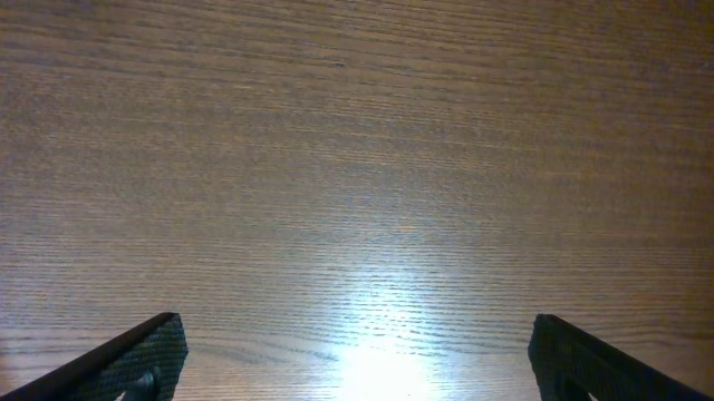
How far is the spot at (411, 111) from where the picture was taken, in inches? Around 7.8 in.
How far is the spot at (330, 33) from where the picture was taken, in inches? Around 7.1 in.
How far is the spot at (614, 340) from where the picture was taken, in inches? Around 10.8 in.
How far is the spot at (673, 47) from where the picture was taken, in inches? Around 8.3 in.
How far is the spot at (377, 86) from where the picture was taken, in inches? Around 7.5 in.
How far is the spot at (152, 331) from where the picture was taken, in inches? Around 3.2 in.
